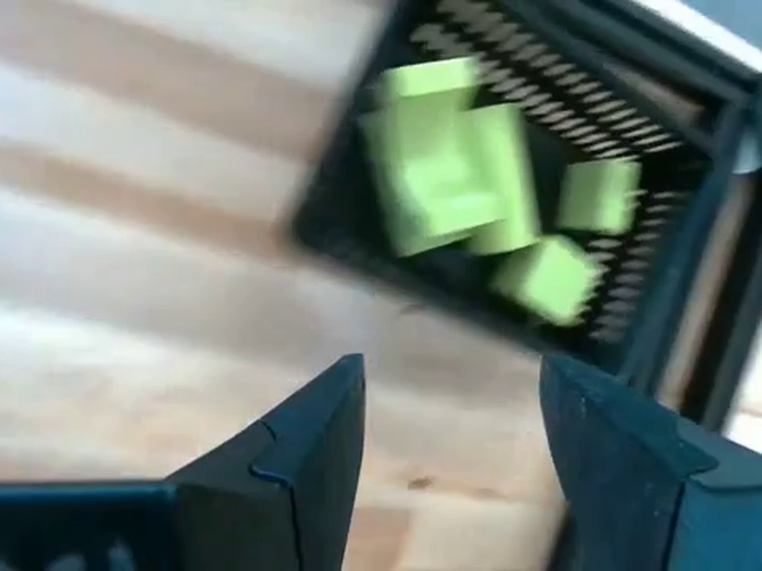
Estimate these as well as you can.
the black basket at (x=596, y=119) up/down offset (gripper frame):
Up by 4.5 cm.
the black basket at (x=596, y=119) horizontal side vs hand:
Right.
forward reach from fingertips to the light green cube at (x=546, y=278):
11.8 cm.
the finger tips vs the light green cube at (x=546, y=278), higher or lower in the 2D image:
Lower.
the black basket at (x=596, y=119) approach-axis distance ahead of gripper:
13.8 cm.
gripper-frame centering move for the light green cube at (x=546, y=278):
Right by 5.0 cm / down by 2.0 cm.
